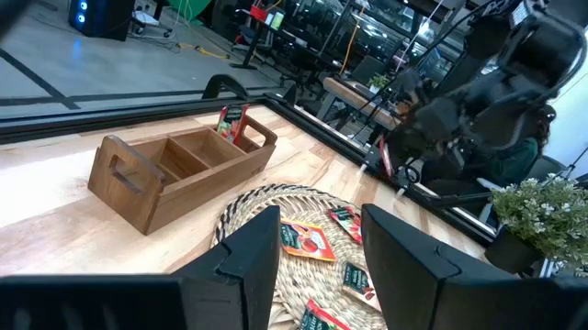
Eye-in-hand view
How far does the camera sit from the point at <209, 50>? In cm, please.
465.3

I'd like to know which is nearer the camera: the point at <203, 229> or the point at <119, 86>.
point at <203, 229>

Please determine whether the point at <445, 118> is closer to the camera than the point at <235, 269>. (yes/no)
No.

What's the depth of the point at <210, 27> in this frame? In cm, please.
518.5

